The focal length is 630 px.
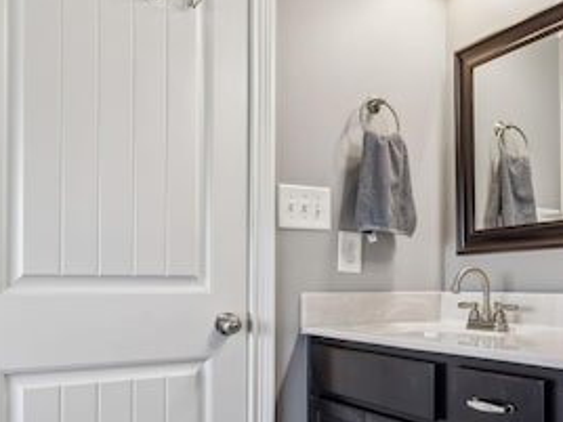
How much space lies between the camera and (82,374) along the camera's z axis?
1.63 m

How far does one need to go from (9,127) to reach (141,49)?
379 mm

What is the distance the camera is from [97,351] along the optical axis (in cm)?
164

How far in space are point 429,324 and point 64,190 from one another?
1.18 metres

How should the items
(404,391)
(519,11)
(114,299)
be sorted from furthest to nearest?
1. (519,11)
2. (114,299)
3. (404,391)

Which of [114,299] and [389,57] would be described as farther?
[389,57]

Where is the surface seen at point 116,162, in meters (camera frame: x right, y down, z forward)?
(-0.40, -0.11, 1.72)

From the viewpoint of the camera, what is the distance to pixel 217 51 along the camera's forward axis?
74.1 inches

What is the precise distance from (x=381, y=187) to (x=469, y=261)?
0.43 m

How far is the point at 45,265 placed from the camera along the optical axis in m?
1.62

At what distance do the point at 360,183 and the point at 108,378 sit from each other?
912mm

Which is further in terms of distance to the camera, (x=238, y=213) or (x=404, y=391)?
(x=238, y=213)

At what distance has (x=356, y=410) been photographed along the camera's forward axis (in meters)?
1.62

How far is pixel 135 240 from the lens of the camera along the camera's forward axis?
172 centimetres

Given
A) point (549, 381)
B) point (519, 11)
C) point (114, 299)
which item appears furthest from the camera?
point (519, 11)

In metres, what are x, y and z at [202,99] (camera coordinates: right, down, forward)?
(-0.20, -0.29, 1.85)

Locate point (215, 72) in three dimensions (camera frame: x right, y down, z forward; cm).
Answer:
(-16, -37, 187)

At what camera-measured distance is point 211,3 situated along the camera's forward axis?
6.19 ft

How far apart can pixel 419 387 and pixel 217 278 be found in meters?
0.68

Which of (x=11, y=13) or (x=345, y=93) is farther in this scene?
(x=345, y=93)

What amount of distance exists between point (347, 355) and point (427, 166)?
0.84m

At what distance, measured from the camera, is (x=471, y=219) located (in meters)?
2.09

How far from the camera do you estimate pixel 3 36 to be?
5.40 feet
